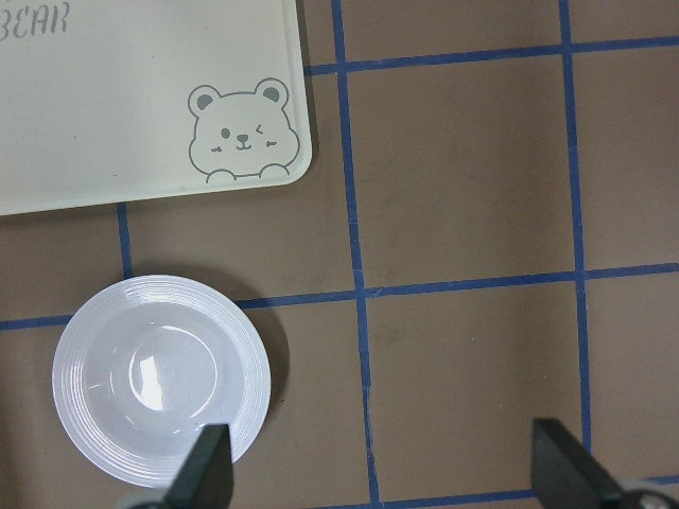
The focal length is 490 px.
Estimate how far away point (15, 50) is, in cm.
50.9
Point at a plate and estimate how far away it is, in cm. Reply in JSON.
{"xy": [161, 360], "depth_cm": 53.0}
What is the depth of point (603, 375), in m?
0.542
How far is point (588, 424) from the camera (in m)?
0.546
